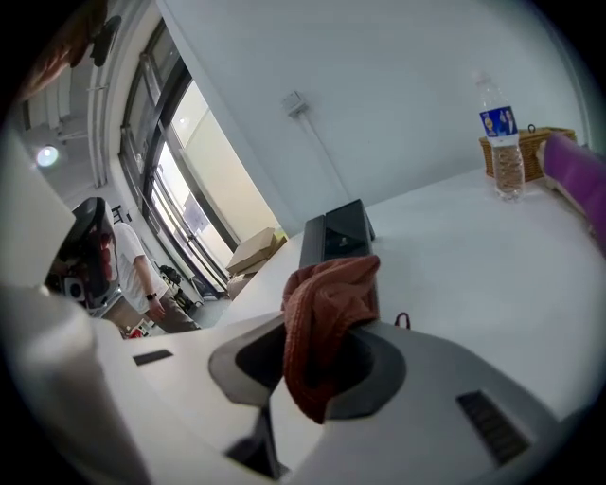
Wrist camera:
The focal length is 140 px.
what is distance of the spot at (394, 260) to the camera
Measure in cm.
Maybe 21.4 centimeters.

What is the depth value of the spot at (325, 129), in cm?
Somewhere near 46.5 centimeters.

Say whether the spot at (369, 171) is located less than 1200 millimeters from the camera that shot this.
yes

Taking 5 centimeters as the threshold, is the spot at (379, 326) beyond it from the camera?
yes

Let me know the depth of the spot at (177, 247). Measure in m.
The spot at (177, 247) sits about 1.938 meters away.

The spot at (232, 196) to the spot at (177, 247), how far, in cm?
Roughly 176.9 centimeters in a straight line.

